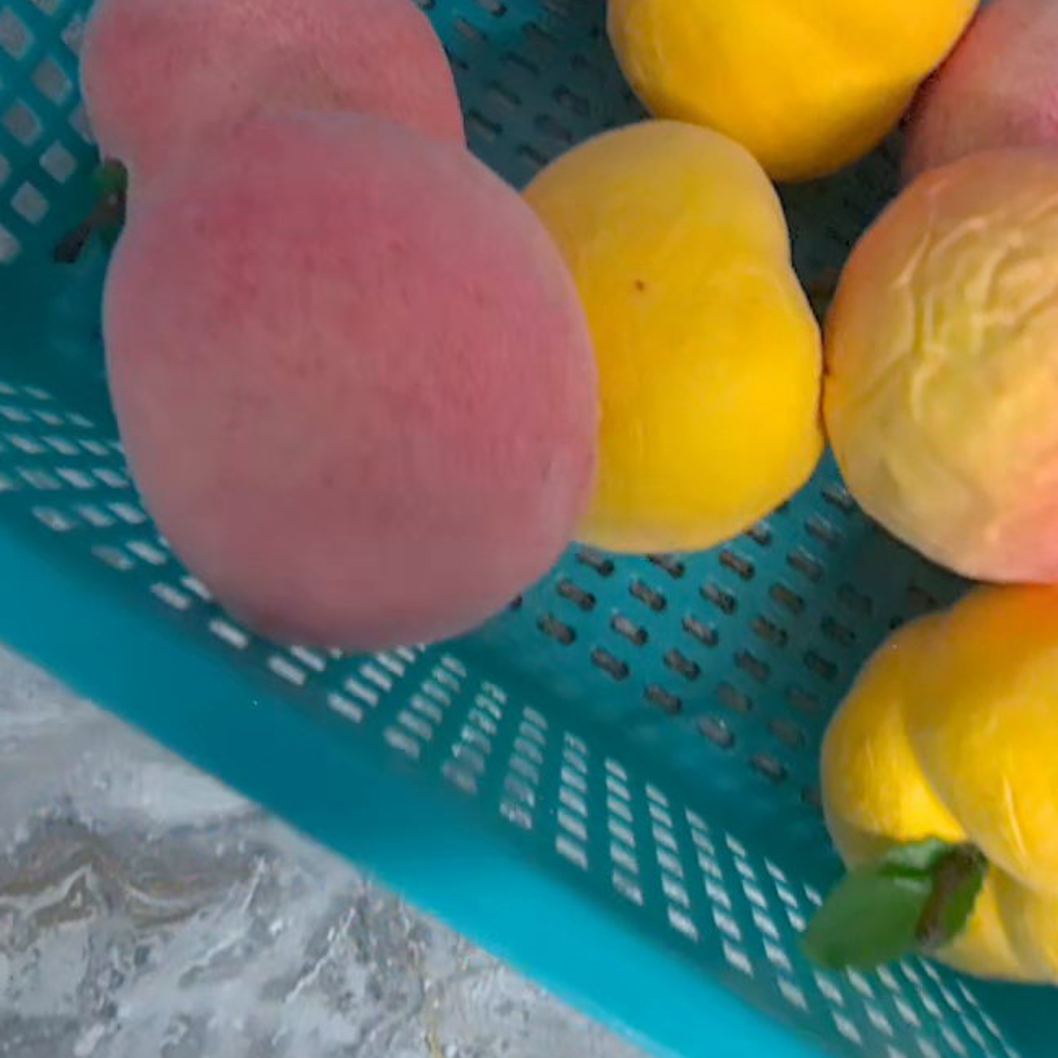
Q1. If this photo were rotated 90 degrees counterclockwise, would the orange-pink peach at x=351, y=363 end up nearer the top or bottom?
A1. Bottom

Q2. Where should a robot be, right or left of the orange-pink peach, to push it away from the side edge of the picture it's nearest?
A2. Left

